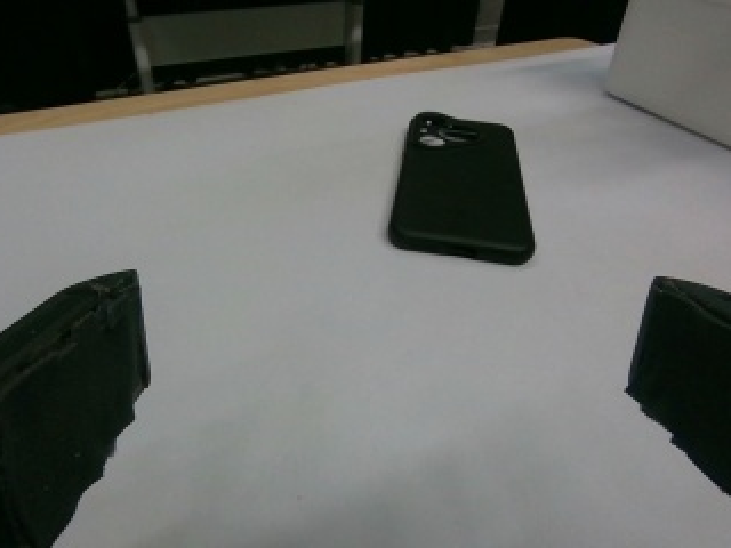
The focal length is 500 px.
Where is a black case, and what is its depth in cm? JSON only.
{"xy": [458, 188], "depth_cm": 29.6}
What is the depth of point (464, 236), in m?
0.260
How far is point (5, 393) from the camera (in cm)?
5.5
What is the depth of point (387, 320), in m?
0.224
